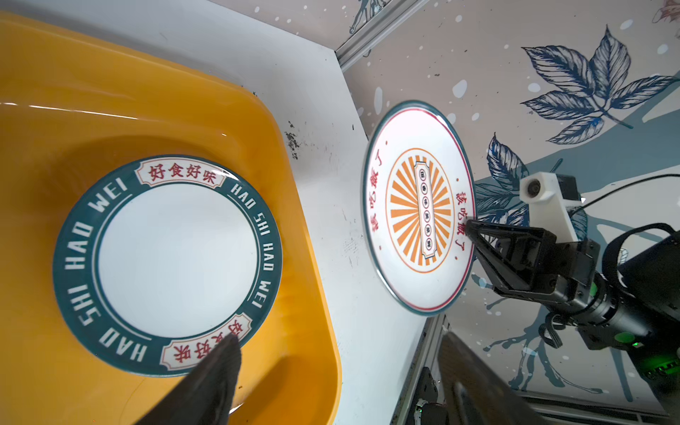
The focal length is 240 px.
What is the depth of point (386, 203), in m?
0.19
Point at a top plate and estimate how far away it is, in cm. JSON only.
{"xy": [416, 183], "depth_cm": 22.0}
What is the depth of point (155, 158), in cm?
21.1
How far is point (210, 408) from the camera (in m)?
0.08
